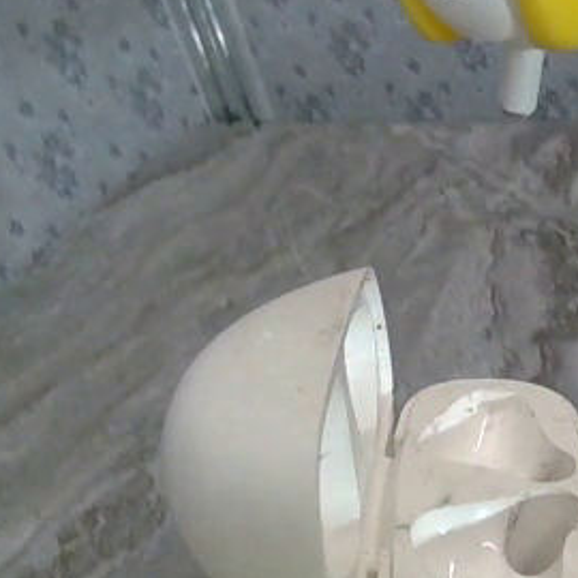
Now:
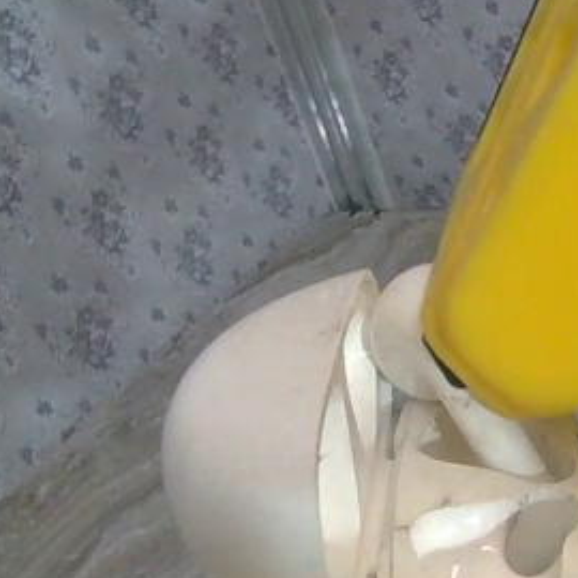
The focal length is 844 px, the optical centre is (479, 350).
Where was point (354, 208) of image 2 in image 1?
[231, 118]
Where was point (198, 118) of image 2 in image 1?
[53, 11]
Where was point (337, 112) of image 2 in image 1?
[211, 14]
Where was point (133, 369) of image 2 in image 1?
out of view
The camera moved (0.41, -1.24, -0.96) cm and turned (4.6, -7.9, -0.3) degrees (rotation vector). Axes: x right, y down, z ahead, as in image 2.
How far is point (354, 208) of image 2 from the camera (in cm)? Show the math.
In image 1: (231, 118)
Lens distortion: small
With the camera's turn undone = (231, 118) rotated by (-4.6, 7.9, 0.3) degrees = (358, 194)
Parallax in y = 194 - 208 = -14 px
Pixels from centre = 194 - 350 = -156 px
Depth = (focal length * move down - pixels from centre * move ahead) / parallax = (844 * (-1.24) - (-156) * (-0.96)) / (-14) = (-1046.56 - 149.76) / (-14) = -1196.32 / (-14) = 85.5 cm
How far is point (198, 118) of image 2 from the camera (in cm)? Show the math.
In image 1: (53, 11)
Lens distortion: too large to triangulate
Depth by eye ~ 68.6 cm
